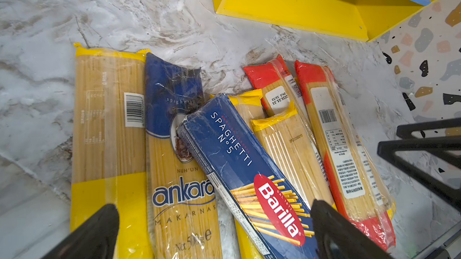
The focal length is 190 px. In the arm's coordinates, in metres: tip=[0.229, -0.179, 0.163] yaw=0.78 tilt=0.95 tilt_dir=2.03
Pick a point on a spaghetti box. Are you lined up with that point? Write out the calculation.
Spaghetti box: pixel (269, 208)
Where the gripper would land if it went straight down: (166, 208)
Error right in the picture ≈ 0.104 m
Error up in the picture ≈ -0.002 m
Picture right, in the arm's axes = (cos(yaw), sin(yaw)) = (cos(0.78), sin(0.78)) = (0.711, 0.703)
Picture up, in the arm's axes = (-sin(yaw), cos(yaw)) = (-0.703, 0.711)
Move = error right · picture right + error up · picture up = 0.104 · (0.711, 0.703) + (-0.002) · (-0.703, 0.711) = (0.075, 0.072) m
New position = tip + move = (0.229, -0.179) + (0.075, 0.072) = (0.304, -0.107) m
Distance to move = √(0.075² + 0.072²) = 0.104 m
Lined up (within 0.02 m)? 0.104 ≥ 0.02, so no
